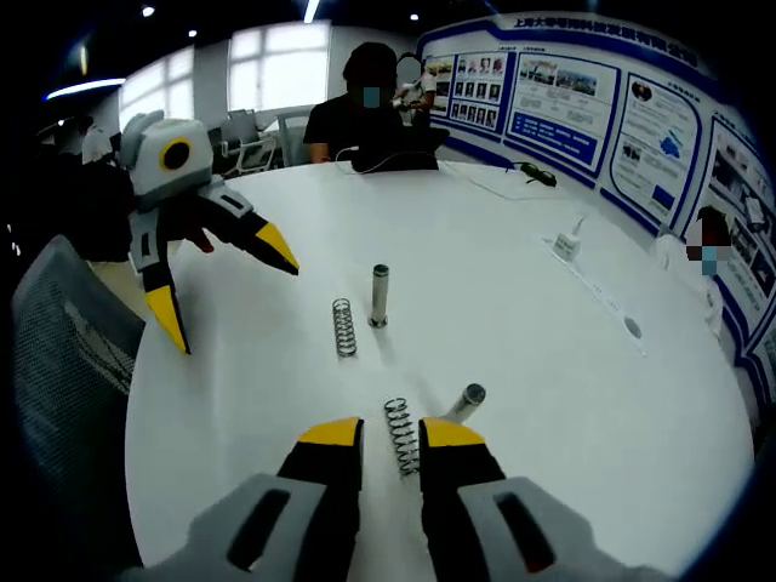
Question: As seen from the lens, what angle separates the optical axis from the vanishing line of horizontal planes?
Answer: 42°.

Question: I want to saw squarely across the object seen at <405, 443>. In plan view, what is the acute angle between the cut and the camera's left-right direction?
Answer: 16°.

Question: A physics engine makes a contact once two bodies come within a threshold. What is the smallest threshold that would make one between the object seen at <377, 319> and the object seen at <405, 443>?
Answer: 7 cm.

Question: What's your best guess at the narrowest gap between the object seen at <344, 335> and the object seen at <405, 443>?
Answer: 5 cm.

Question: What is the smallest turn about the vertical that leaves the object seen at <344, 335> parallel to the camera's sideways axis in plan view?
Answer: 77°.

